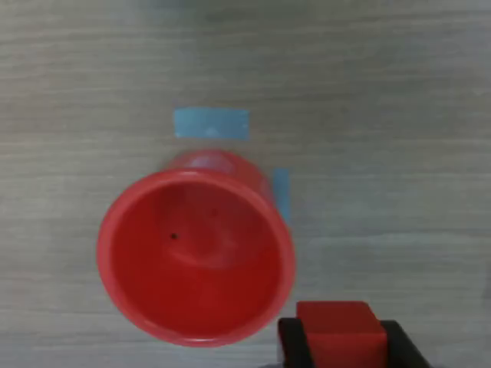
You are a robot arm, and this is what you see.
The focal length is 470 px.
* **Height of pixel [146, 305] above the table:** 7.1 cm
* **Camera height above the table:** 27.3 cm
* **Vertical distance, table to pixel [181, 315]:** 6.3 cm
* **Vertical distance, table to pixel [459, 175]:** 0.0 cm
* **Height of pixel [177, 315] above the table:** 6.4 cm
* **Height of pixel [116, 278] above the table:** 8.0 cm
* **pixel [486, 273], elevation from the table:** 0.0 cm
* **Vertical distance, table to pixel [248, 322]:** 7.2 cm
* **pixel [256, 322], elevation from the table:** 7.4 cm
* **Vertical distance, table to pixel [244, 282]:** 3.9 cm
